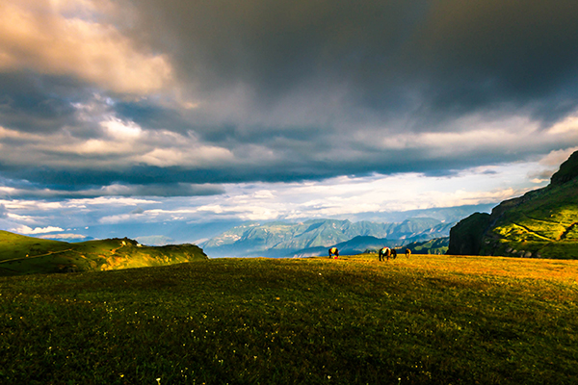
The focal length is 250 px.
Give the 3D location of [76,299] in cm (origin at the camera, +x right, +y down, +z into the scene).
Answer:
(-1745, 882, 2022)

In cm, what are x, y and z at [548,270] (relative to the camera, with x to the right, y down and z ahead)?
(4314, 1305, 4091)

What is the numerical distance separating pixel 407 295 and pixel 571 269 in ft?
136

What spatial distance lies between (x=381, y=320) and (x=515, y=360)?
703cm

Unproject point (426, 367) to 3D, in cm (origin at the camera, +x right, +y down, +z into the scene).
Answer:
(661, 842, 1185)

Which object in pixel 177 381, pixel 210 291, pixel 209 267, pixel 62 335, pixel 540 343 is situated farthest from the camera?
pixel 209 267

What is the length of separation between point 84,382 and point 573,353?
77.8 ft

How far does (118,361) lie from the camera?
420 inches

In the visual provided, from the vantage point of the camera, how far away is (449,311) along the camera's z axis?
19.9 meters

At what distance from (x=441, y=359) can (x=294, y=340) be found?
25.2 feet

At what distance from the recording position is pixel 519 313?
64.2 feet

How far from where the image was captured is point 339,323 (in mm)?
16922

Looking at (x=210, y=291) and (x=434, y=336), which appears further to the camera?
(x=210, y=291)

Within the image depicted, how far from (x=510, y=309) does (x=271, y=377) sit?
2166cm

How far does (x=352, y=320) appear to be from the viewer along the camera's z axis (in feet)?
57.7

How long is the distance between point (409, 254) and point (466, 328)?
5535 centimetres

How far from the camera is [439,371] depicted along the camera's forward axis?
11555 mm

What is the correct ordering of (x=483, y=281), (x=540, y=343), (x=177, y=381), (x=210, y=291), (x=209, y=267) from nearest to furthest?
(x=177, y=381)
(x=540, y=343)
(x=210, y=291)
(x=483, y=281)
(x=209, y=267)

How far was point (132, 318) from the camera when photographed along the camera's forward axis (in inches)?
629

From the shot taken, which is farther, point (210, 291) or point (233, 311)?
point (210, 291)

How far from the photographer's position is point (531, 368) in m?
12.1

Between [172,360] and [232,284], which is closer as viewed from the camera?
[172,360]

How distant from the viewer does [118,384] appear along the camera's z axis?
30.7 ft
